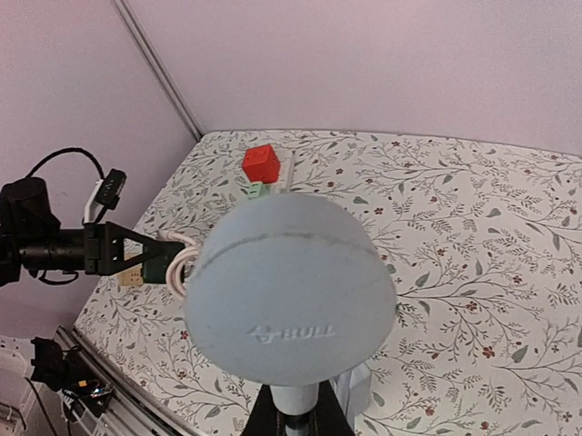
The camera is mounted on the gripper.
The estimated distance from the round plug near (291,291) to the surface at (269,113) is 0.810 m.
The round plug near (291,291) is at a depth of 0.047 m.
Going straight from the surface at (524,93) to the surface at (502,295) covers 0.389 m.
